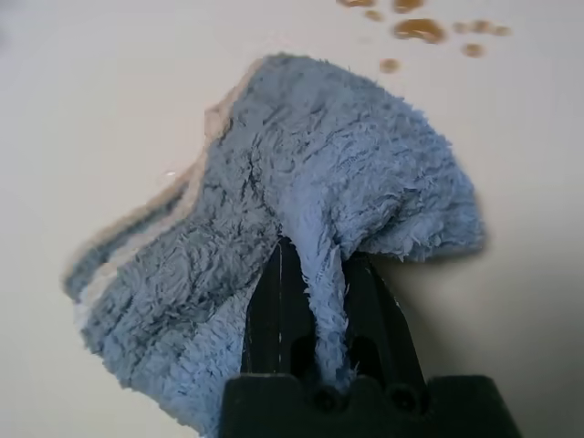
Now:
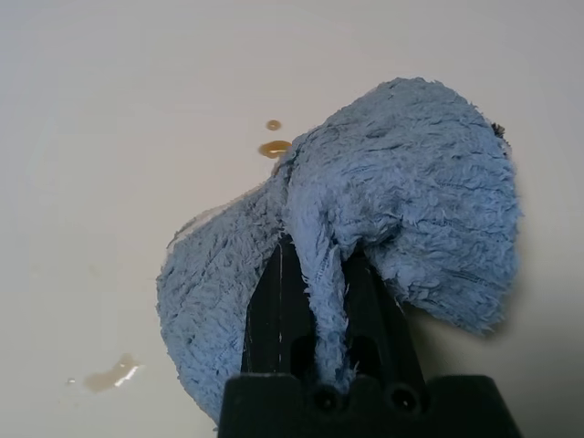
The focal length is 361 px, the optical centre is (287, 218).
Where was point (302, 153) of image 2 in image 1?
moved
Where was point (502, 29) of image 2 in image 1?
out of view
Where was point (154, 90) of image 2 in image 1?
out of view
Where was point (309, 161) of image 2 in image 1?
moved
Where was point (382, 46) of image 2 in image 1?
out of view
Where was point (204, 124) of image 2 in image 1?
out of view
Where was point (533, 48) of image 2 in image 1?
out of view
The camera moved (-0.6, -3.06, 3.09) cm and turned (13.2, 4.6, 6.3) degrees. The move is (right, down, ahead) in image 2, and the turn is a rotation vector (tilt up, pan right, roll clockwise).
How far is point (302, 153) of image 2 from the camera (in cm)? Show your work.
Match in image 1: it moved, so can't triangulate
Depth ≈ 11.5 cm
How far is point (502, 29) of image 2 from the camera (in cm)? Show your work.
Match in image 1: out of view, so can't triangulate
Depth ≈ 17.7 cm
